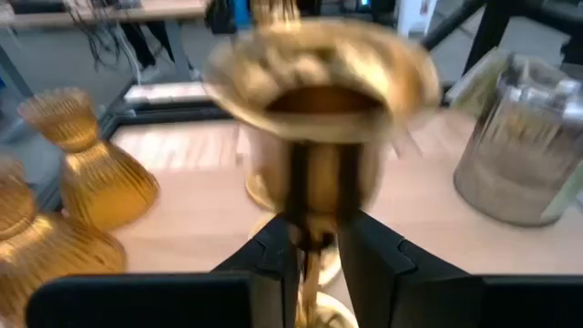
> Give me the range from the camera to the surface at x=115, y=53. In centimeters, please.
251.7
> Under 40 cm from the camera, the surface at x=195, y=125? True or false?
false
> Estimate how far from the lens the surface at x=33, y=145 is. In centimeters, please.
206.1
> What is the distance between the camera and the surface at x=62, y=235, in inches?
6.6
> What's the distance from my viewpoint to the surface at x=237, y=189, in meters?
0.253
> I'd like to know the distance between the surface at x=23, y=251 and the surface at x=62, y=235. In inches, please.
0.7
